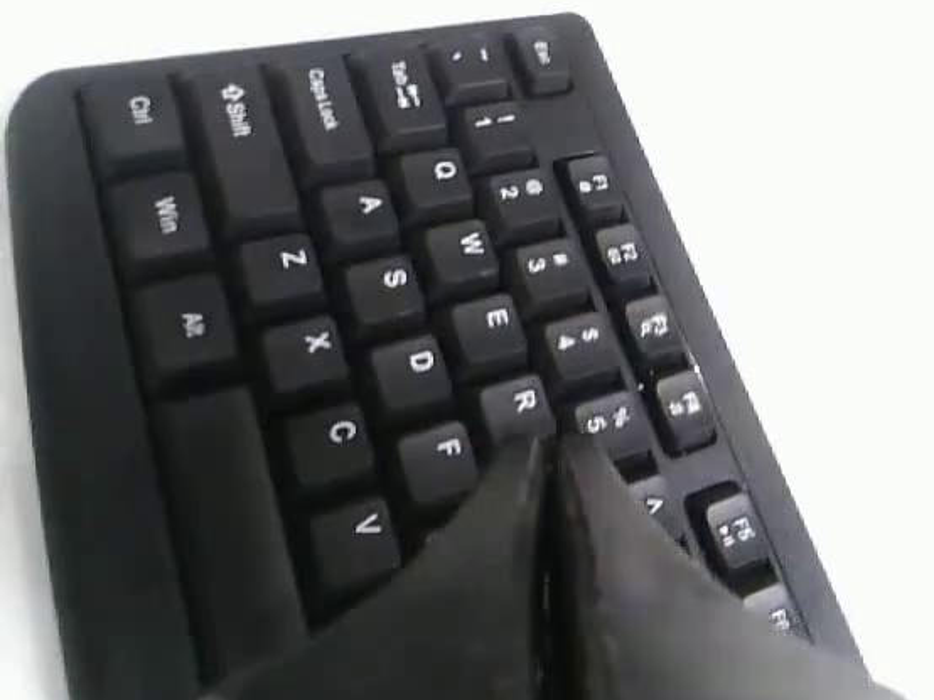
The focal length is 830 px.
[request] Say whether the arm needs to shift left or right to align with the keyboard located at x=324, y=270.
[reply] left
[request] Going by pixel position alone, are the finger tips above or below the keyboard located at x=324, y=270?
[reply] below
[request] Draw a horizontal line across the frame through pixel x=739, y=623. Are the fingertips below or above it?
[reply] above
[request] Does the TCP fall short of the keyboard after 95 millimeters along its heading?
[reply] no
